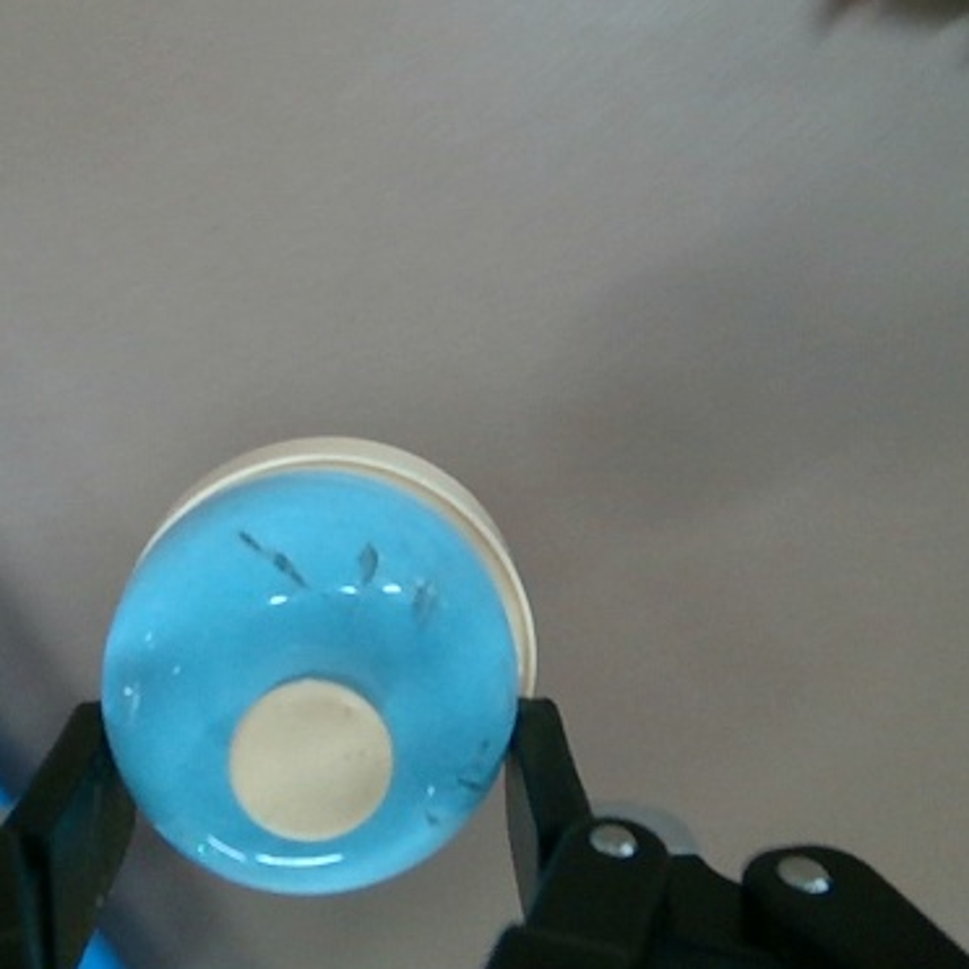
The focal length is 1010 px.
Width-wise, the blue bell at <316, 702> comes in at 5.6cm.
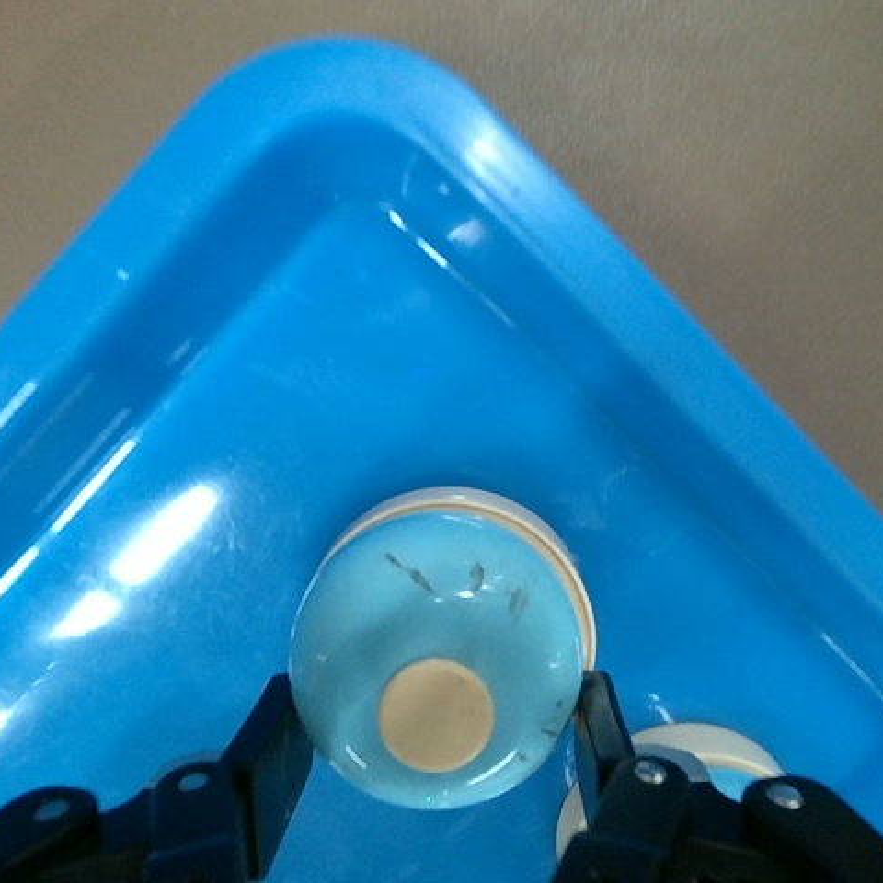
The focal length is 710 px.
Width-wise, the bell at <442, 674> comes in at 5.5cm.
